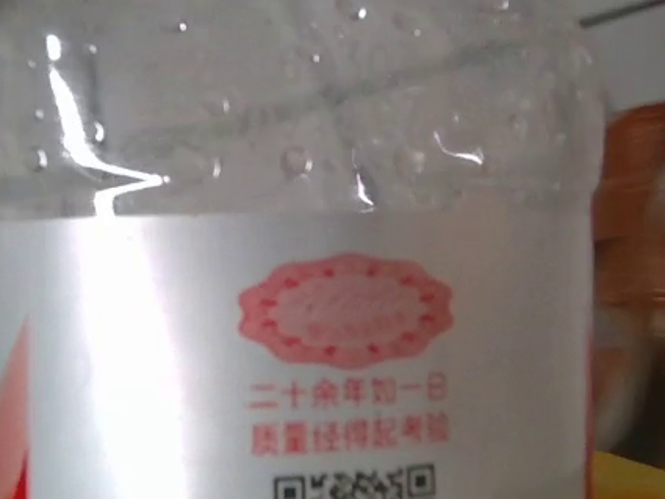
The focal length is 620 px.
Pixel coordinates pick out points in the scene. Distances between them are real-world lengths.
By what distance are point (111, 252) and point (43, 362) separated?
0.51 inches

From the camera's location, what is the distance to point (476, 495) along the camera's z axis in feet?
0.20

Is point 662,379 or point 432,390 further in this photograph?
point 662,379

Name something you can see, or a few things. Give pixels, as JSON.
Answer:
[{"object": "clear bottle", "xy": [299, 319]}]

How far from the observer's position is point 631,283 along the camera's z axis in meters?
0.18

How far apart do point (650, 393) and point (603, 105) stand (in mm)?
131

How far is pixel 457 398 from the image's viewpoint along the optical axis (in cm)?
6.3

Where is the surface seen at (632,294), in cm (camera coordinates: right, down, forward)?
(8.5, 1.3, 18.2)

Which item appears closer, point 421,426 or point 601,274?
point 421,426

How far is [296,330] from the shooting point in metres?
0.06

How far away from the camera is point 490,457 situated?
0.206 feet

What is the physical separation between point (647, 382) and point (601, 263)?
0.04 metres

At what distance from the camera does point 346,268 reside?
2.35 inches

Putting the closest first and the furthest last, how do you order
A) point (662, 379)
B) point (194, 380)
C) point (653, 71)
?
point (194, 380) → point (662, 379) → point (653, 71)

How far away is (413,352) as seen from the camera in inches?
2.41

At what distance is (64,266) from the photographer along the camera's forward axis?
2.32 inches

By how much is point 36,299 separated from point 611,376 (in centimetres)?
16.9

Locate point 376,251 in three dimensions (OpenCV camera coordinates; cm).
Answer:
(0.4, 0.0, 6.1)
